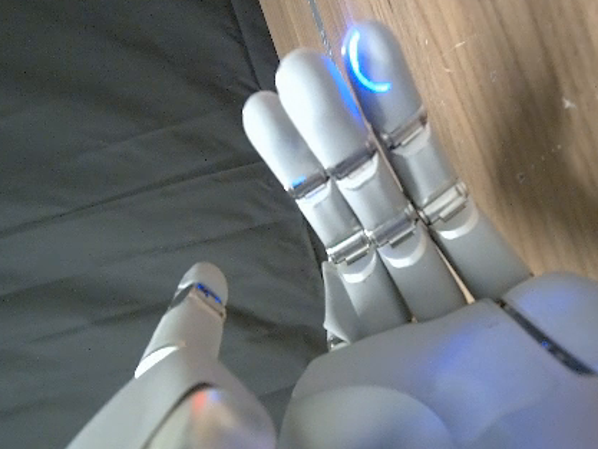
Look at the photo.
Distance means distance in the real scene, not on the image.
* **d(point column 60, row 207, point column 571, row 191):** 72 cm
* **3D dist point column 43, row 71 to point column 63, row 187:** 18 cm
* **point column 202, row 45 ↔ point column 299, row 261 distance:** 40 cm
* **estimated depth of point column 202, row 45:** 64 cm
